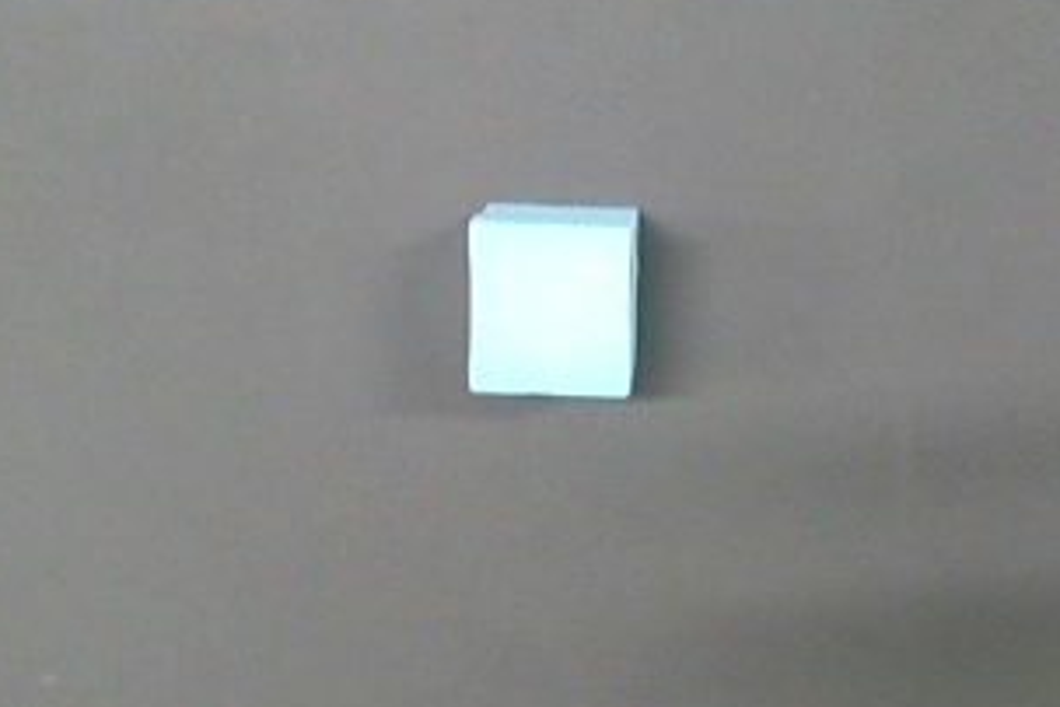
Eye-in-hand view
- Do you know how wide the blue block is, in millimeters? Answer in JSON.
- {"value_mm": 58}
